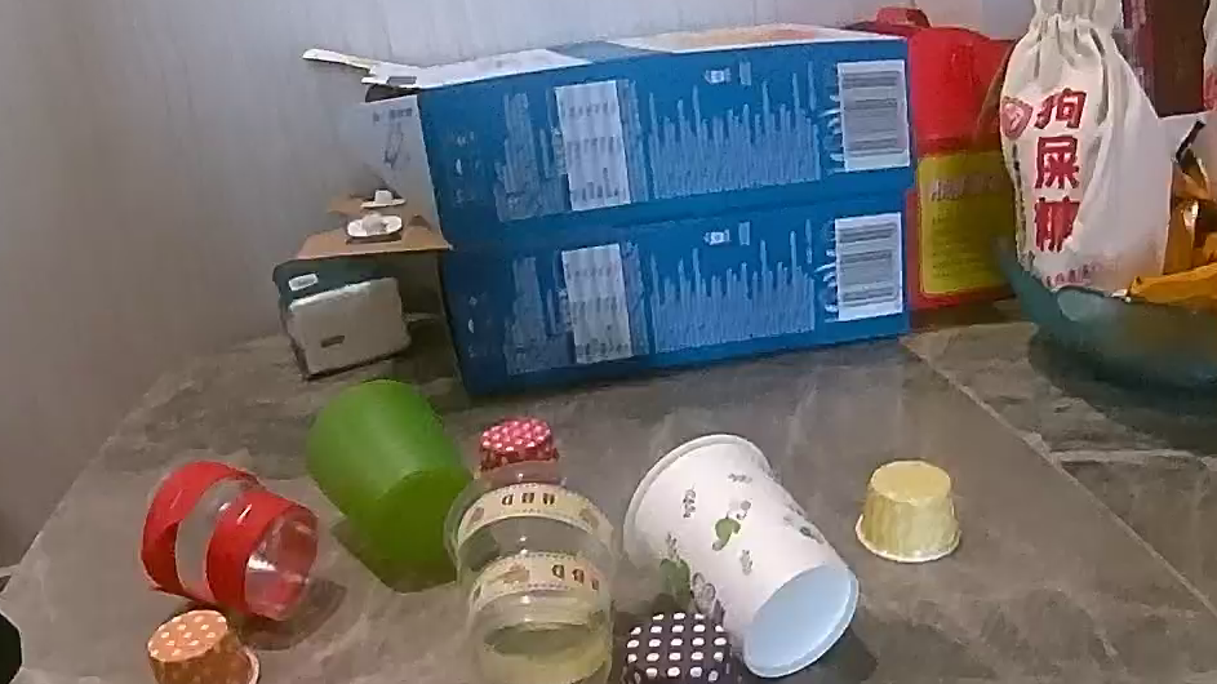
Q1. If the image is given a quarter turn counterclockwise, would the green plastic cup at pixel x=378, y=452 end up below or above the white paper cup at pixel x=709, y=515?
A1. Below

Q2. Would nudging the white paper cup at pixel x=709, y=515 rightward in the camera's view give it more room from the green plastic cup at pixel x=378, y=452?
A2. Yes

